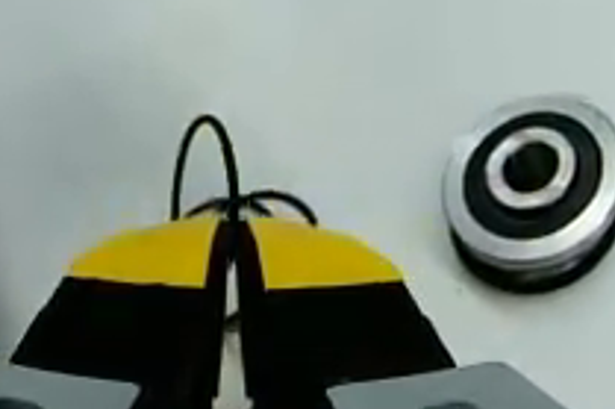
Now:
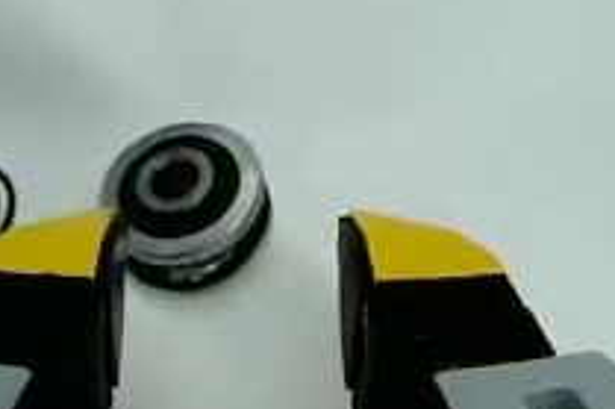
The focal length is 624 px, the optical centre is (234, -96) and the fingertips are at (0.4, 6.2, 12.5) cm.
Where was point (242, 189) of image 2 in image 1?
[604, 180]
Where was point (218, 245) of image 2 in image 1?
[584, 240]
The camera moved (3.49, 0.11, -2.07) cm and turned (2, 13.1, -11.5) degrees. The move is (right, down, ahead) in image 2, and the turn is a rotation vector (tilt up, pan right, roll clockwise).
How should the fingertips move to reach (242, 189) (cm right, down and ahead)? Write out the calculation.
Same point in image 1: (604, 180)
Lens distortion: too large to triangulate
Depth by eye ~ 13.7 cm
Right of the camera ~ 0.2 cm
Down from the camera ~ 6.8 cm
From the fingertips = (right, down, depth) - fingertips = (0.2, 6.8, 13.7) - (0.4, 6.2, 12.5) = (-0.2, 0.6, 1.2) cm
Between the fingers? maybe
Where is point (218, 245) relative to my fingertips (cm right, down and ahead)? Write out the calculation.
Same point in image 1: (584, 240)
Lens distortion: too large to triangulate
Depth by eye ~ 12.7 cm
Right of the camera ~ -0.3 cm
Down from the camera ~ 7.8 cm
From the fingertips = (right, down, depth) - fingertips = (-0.3, 7.8, 12.7) - (0.4, 6.2, 12.5) = (-0.7, 1.6, 0.2) cm
Between the fingers? maybe
